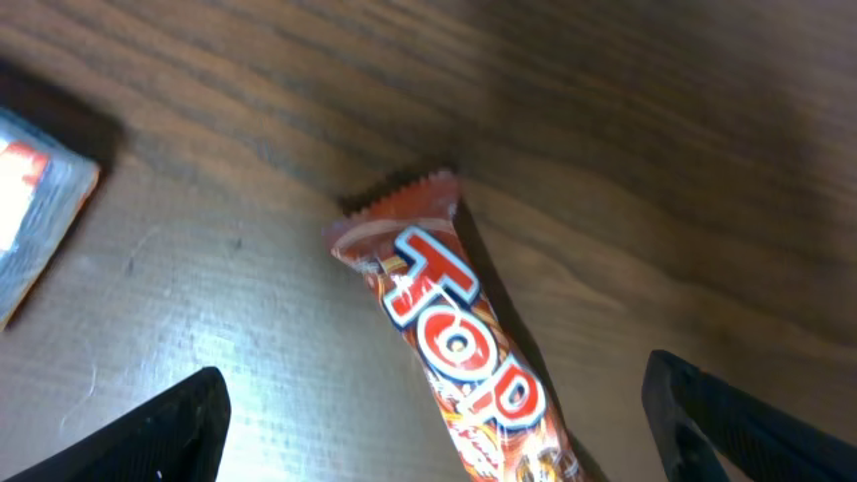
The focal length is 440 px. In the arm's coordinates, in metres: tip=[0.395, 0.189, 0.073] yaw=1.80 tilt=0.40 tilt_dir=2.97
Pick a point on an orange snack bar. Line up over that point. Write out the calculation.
Orange snack bar: pixel (461, 355)
Where the gripper would land: (396, 327)
Offset right in the picture ≈ 0.022 m
Offset up in the picture ≈ -0.009 m
Picture right, in the arm's axes = (cos(yaw), sin(yaw)) = (cos(1.80), sin(1.80)) = (-0.227, 0.974)
Picture up, in the arm's axes = (-sin(yaw), cos(yaw)) = (-0.974, -0.227)
Move = offset right × picture right + offset up × picture up = 0.022 × (-0.227, 0.974) + (-0.009) × (-0.974, -0.227) = (0.004, 0.023) m
New position = tip + move = (0.395, 0.189) + (0.004, 0.023) = (0.399, 0.212) m
Distance to move = √(0.004² + 0.023²) = 0.023 m
Already lined up (within 0.02 m)? 0.023 ≥ 0.02, so no
